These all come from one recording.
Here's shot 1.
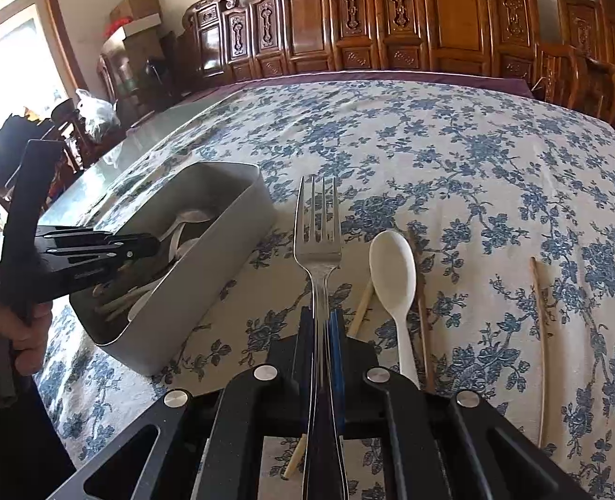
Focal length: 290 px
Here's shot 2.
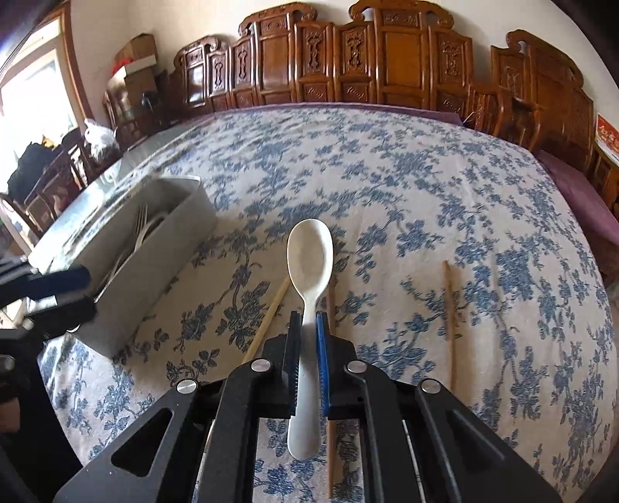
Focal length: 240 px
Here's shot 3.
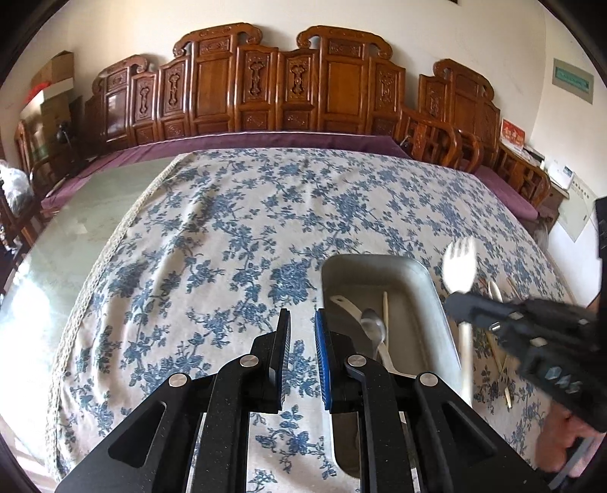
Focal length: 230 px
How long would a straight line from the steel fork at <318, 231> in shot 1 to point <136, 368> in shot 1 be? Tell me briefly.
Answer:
It's about 17.1 centimeters.
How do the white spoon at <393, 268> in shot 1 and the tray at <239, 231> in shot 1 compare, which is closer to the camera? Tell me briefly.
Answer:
That would be the white spoon.
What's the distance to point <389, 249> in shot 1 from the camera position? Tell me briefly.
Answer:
That's 20.8 centimeters.
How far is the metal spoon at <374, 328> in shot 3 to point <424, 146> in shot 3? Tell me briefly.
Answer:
It comes to 97.1 centimeters.
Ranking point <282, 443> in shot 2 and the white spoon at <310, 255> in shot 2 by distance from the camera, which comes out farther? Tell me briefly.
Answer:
That would be the white spoon at <310, 255> in shot 2.
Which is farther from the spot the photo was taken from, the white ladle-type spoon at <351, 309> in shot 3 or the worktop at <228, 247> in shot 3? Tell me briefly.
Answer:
The worktop, by depth.
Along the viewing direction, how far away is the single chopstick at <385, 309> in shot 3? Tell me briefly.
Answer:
Estimated at 25.5 centimeters.
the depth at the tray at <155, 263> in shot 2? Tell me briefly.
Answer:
Roughly 18.7 centimeters from the viewpoint.
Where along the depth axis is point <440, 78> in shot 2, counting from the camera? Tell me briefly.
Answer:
It's roughly 73.8 centimeters from the lens.
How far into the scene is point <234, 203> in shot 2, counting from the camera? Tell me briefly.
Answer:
Roughly 28.1 centimeters from the viewpoint.
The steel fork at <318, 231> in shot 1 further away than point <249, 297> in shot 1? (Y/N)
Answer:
N
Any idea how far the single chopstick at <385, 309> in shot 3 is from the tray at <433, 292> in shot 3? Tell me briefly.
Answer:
About 6.1 centimeters.
